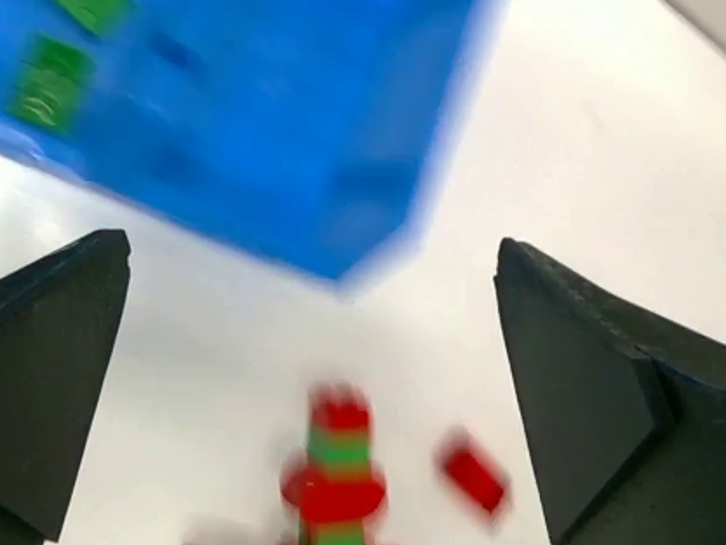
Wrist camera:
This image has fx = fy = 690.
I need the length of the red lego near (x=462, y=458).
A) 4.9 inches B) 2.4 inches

B

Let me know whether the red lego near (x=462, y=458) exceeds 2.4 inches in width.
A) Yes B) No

B

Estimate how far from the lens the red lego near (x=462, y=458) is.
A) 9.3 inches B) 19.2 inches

B

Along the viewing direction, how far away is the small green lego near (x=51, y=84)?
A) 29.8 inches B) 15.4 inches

B

